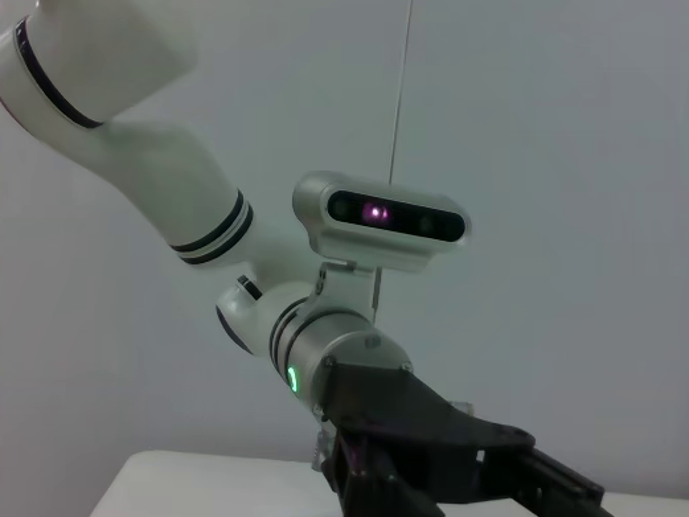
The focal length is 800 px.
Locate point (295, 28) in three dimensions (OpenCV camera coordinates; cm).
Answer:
(-4.4, -20.8, 72.4)

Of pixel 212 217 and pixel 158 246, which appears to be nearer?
pixel 212 217

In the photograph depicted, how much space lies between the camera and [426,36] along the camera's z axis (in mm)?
729

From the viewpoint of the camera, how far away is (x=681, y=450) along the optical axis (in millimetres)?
796

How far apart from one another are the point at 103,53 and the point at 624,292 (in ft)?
1.85

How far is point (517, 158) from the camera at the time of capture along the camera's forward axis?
74.9 centimetres

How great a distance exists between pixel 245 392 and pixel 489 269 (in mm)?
264

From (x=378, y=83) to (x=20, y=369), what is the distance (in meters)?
0.43

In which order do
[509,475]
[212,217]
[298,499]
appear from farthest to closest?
[298,499] > [212,217] > [509,475]

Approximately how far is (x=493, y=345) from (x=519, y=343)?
0.03 m

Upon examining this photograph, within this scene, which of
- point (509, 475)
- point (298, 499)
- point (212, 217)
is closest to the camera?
point (509, 475)

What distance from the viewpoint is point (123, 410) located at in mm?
776

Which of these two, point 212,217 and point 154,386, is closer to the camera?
point 212,217

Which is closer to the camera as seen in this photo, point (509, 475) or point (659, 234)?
point (509, 475)

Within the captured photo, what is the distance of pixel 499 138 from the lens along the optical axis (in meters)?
0.75

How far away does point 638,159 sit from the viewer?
754 mm

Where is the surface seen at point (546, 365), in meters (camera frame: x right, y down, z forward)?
(0.197, 0.105, 0.782)

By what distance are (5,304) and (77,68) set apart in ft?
1.44

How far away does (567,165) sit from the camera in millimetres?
752

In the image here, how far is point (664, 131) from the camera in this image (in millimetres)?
751

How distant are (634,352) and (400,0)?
15.84 inches

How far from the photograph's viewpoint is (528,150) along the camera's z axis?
2.456 ft

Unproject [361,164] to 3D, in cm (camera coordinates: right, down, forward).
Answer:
(1.6, -8.8, 74.6)
